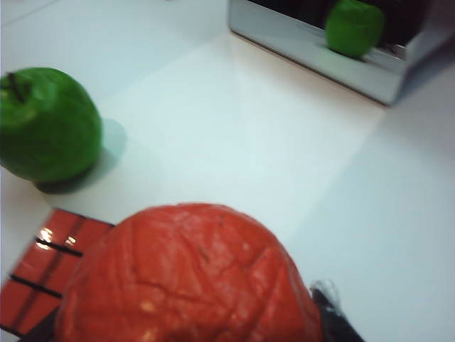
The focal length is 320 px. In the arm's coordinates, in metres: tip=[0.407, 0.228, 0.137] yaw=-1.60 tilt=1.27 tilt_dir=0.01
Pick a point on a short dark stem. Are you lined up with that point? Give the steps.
Short dark stem: at (11, 76)
Going straight down, the gripper lands at: (201, 296)
Error right in the image ≈ -0.142 m
Error up in the image ≈ 0.149 m
Image right, in the arm's axes = (cos(yaw), sin(yaw)) = (cos(-1.60), sin(-1.60)) = (-0.029, -1.000)
Image up, in the arm's axes = (-sin(yaw), cos(yaw)) = (1.000, -0.029)
Move = error right × image right + error up × image up = -0.142 × (-0.029, -1.000) + 0.149 × (1.000, -0.029) = (0.153, 0.138) m
New position = tip + move = (0.407, 0.228) + (0.153, 0.138) = (0.560, 0.366) m
Length of the move = √(0.153² + 0.138²) = 0.206 m
Lined up (within 0.02 m)? 0.206 ≥ 0.02, so no
